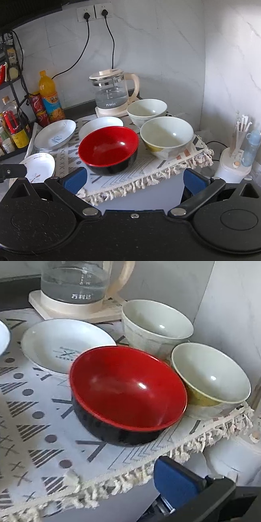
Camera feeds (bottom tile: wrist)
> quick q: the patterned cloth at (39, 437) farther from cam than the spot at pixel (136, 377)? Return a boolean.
False
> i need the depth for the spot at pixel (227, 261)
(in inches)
43.0
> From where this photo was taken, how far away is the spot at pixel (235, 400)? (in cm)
49.9
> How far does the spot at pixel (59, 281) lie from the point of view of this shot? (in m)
0.564
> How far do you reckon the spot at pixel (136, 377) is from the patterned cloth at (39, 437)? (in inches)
7.2
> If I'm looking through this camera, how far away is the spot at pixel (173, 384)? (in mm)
448
